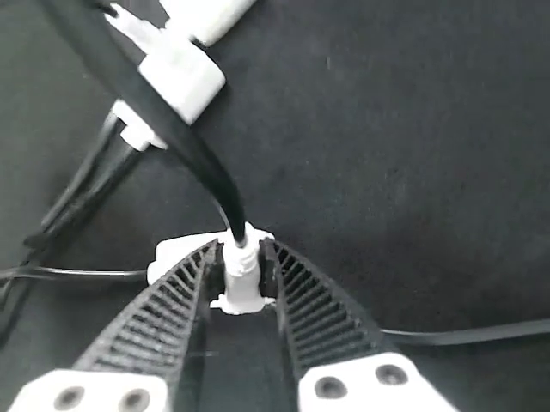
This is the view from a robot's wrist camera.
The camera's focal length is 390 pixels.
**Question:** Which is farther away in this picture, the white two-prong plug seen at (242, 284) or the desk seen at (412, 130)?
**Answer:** The desk is deeper.

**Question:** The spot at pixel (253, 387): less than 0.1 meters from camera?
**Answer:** no

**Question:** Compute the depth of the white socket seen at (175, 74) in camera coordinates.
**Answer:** Looks like 18.5 centimeters.

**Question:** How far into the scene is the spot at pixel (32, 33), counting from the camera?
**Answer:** Somewhere near 25.1 centimeters.

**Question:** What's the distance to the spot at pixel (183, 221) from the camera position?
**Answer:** I'd say 18.6 centimeters.

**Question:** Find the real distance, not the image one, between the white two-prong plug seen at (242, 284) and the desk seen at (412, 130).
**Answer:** 10.1 centimeters

